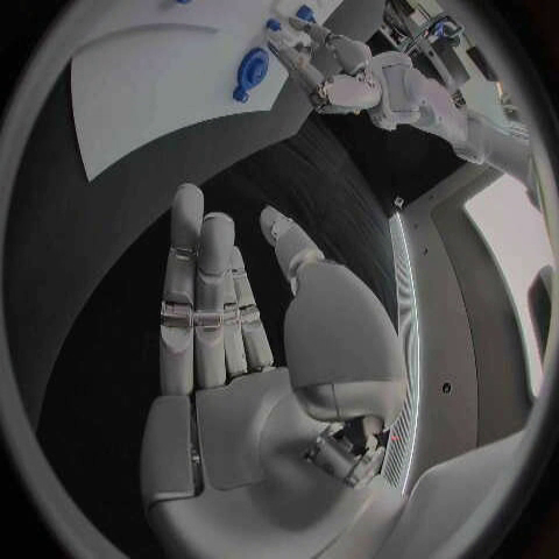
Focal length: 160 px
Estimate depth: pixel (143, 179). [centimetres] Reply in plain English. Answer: The picture puts pixel (143, 179) at a depth of 16.7 centimetres.
